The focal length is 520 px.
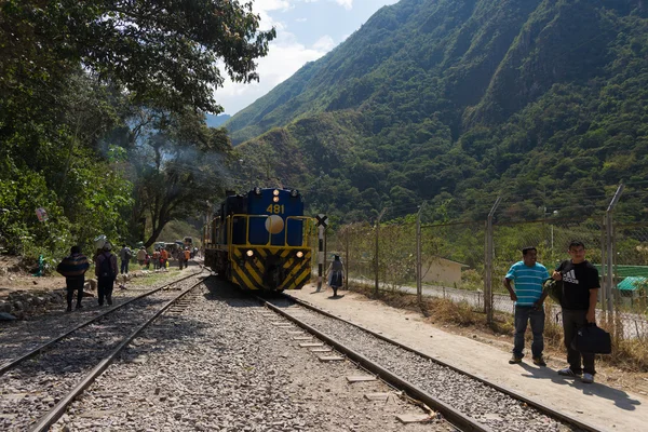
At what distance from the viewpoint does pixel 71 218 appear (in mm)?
25062

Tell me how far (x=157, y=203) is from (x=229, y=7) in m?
34.9

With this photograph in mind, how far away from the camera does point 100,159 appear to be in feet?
107

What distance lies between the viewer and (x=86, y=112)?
87.1ft

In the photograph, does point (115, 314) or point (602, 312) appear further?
point (115, 314)

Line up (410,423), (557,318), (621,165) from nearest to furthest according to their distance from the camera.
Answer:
(410,423) → (557,318) → (621,165)

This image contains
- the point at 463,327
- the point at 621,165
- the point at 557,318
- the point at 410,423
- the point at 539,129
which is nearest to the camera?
the point at 410,423

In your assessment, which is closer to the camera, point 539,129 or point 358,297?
point 358,297

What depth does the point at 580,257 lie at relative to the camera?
6305 millimetres

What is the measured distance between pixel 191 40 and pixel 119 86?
456 cm

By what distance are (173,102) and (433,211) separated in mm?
43266

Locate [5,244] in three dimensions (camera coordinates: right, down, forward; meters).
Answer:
(-12.06, 1.09, 19.66)

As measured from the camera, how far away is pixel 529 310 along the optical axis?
7.29 m

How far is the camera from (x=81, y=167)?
26047 mm

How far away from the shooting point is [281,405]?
5.10m

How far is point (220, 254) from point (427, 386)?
43.8 feet

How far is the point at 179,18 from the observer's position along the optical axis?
1202 centimetres

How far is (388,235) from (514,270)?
8.55 m

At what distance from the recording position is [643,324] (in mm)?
6949

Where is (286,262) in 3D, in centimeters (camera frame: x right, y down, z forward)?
(-112, 141, 1555)

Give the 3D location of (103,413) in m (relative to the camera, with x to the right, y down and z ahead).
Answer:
(-2.05, 1.83, 4.81)

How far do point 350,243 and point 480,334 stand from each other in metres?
9.44

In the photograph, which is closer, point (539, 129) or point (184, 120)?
point (184, 120)
